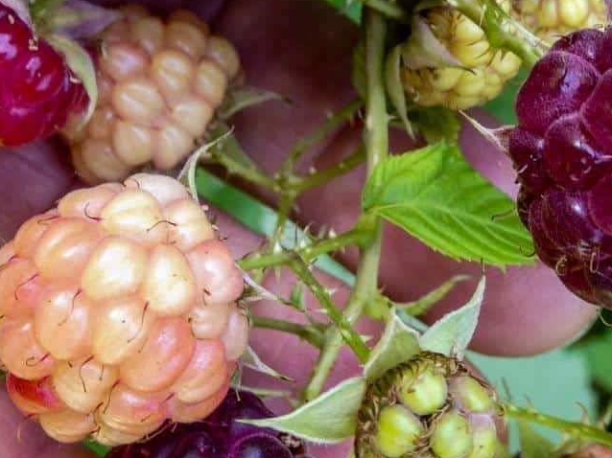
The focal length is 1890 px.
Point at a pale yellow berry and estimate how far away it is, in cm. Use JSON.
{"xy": [152, 94], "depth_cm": 12.1}
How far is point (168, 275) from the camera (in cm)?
10.1
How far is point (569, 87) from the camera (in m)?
0.098
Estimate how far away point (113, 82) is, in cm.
12.1
